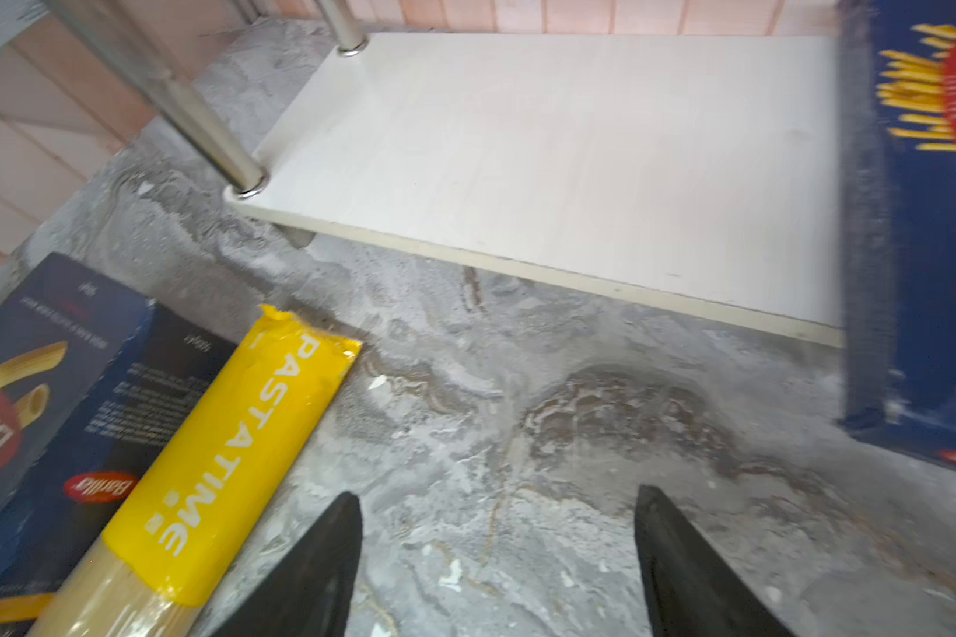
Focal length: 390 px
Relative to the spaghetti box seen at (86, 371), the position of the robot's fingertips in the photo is lower.
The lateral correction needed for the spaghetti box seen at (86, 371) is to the left.
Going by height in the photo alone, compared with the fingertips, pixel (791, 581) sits lower.
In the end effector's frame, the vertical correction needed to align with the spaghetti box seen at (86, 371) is 2in down.
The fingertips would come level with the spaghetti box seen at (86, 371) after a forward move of 5in.
